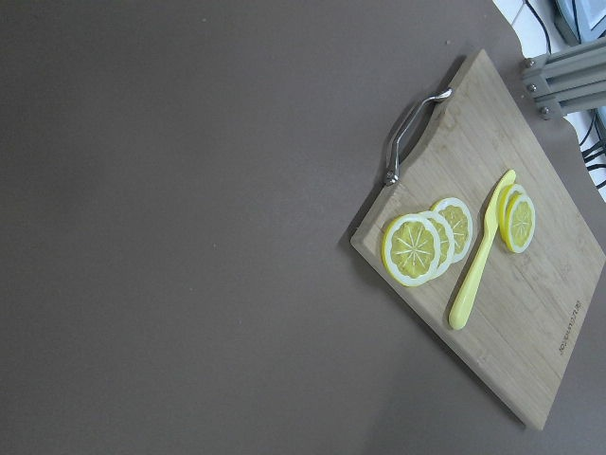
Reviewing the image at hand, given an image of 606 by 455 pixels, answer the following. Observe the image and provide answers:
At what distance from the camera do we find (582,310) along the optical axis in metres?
0.52

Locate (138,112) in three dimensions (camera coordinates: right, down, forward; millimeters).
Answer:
(-99, -71, 265)

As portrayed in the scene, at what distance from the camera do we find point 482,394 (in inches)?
17.52

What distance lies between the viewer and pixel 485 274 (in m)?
0.42

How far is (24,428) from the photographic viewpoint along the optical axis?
0.23 m

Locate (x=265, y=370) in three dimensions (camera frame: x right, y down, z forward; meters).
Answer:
(-0.027, 0.099, 0.311)

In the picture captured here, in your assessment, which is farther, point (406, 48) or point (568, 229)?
point (568, 229)

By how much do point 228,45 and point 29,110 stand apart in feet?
0.42

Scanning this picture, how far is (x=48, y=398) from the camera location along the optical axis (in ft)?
0.78

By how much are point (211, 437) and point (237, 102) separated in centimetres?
22.3

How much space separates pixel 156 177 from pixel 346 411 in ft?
0.75

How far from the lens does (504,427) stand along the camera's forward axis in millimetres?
466

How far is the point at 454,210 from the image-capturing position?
0.39 meters

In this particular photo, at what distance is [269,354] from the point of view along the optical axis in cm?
31.3

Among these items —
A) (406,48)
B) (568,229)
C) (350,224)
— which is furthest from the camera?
(568,229)

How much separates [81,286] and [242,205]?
0.11 m

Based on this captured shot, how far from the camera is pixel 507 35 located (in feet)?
1.54

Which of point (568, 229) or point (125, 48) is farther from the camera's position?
point (568, 229)

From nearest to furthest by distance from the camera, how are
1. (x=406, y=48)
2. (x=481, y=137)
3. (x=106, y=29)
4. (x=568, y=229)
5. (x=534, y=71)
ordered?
(x=106, y=29), (x=406, y=48), (x=481, y=137), (x=534, y=71), (x=568, y=229)

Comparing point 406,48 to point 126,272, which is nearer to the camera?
point 126,272

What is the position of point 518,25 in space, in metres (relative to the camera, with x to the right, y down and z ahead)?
(0.328, -0.313, 0.670)

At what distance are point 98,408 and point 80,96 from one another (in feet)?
0.58

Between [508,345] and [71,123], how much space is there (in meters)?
0.43
